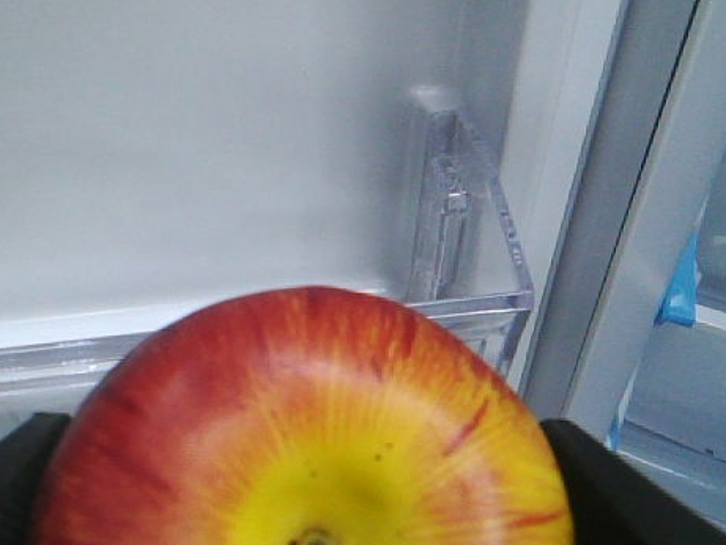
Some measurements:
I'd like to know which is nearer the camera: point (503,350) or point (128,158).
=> Point (503,350) is closest.
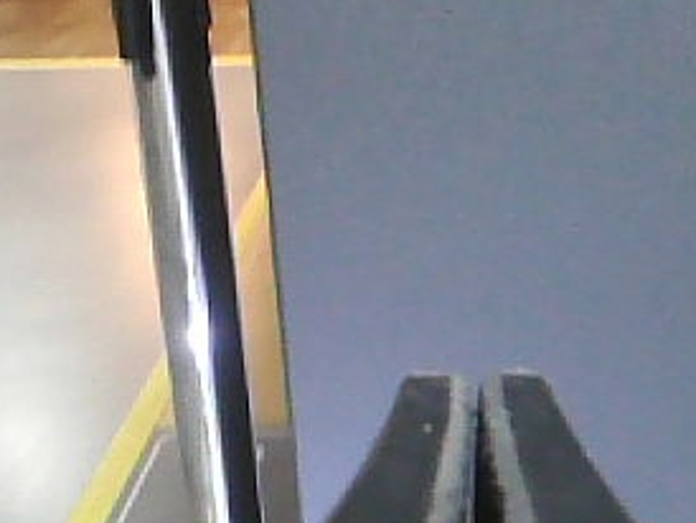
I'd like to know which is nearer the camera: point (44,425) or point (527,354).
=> Point (527,354) is closest.
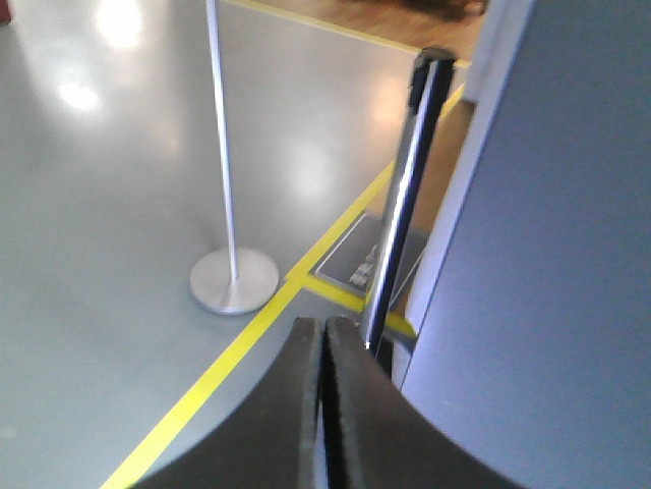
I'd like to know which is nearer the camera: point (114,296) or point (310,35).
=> Point (114,296) is closest.
